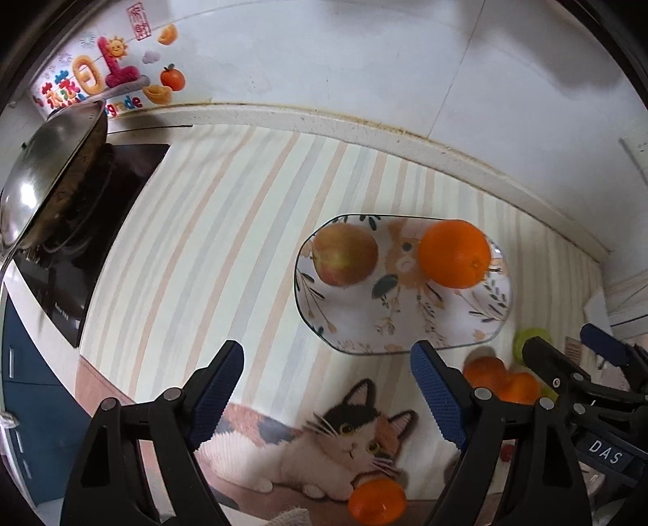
Query: So how far away from us is pixel (359, 193) in this picture? Use a full sentence.
Result: The camera is separated from pixel (359, 193) by 32.9 centimeters.
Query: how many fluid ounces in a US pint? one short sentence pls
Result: A US pint is 16 US fluid ounces.
Query: Find the distance between pixel (410, 277) and the camera. Use a full sentence.
Result: From the viewpoint of this photo, pixel (410, 277) is 28.6 centimeters away.
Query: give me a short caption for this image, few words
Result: Robot grippers over a kitchen counter with fruit
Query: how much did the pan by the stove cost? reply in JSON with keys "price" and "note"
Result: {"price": null, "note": "can't tell the price from a photo"}
Query: is pixel (460, 297) further away than 60 centimeters from cam
(Y/N)
Result: N
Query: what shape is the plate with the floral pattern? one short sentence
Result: It's a rectangle-like oval with rounded corners.
Query: please estimate depth for the apple @ (345, 255)
Use a full sentence.
Result: The camera's distance to the apple @ (345, 255) comes out to 22.8 centimeters.
